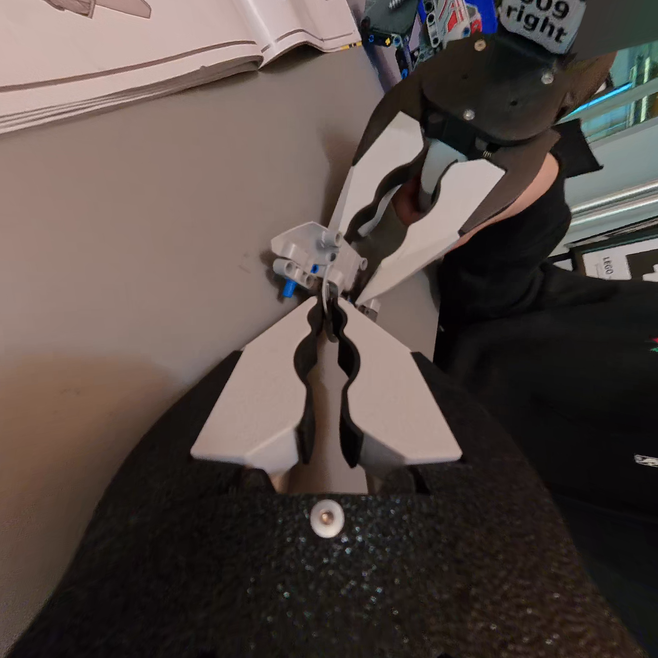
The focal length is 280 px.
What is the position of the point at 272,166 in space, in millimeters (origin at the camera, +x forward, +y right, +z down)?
(151, -31, -89)

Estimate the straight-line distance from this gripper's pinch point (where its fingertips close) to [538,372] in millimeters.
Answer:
250

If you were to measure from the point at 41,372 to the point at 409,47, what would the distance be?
40.3cm

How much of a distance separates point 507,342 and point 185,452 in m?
0.336

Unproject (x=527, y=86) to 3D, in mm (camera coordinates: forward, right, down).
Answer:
(144, 103, -126)

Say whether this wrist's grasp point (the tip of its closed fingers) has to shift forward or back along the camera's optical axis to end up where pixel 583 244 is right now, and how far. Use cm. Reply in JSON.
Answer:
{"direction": "forward", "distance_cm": 52.8}

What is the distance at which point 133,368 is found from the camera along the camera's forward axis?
89 millimetres

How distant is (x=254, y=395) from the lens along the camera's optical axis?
8.0 cm

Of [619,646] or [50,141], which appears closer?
[619,646]

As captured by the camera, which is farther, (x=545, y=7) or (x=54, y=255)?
(x=545, y=7)

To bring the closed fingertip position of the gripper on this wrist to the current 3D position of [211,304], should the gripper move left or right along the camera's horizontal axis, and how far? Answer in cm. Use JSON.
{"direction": "left", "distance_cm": 4.8}

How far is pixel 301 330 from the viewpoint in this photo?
0.106m

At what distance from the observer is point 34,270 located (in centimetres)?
7.4

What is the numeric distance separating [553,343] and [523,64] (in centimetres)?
24.6

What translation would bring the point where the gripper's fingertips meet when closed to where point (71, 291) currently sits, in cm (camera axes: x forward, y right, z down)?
(-7.3, -7.4, 0.4)

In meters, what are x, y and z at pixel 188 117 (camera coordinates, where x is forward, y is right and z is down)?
(0.115, -0.059, -0.089)

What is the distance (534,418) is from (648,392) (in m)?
0.086

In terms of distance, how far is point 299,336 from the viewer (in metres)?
0.103

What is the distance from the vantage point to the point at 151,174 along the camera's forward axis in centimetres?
10.1

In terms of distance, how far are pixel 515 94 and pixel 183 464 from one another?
0.713ft

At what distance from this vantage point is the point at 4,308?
69mm

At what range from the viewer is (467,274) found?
1.015 ft

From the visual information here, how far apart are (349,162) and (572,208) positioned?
3997mm

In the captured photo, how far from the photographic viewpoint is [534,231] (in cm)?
24.2

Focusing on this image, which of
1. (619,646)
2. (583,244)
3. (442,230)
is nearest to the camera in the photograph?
(619,646)

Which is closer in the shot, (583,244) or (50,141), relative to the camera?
(50,141)

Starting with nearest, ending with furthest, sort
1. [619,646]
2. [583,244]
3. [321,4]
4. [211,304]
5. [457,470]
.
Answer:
[619,646] → [457,470] → [211,304] → [321,4] → [583,244]
